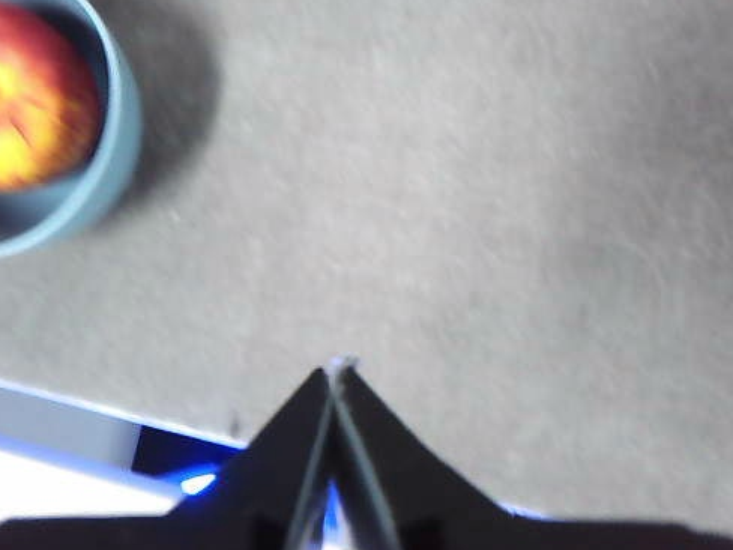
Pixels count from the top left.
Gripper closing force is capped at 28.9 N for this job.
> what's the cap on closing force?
28.9 N
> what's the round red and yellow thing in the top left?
looks like a peach or nectarine
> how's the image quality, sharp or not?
blurry and low-res
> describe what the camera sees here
A red and yellow fruit sits in a blue bowl at the top left of a mostly empty grey surface, with the dark gripper jaws and a bright blue glow at the bottom.
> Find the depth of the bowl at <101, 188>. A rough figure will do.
Roughly 27 cm.
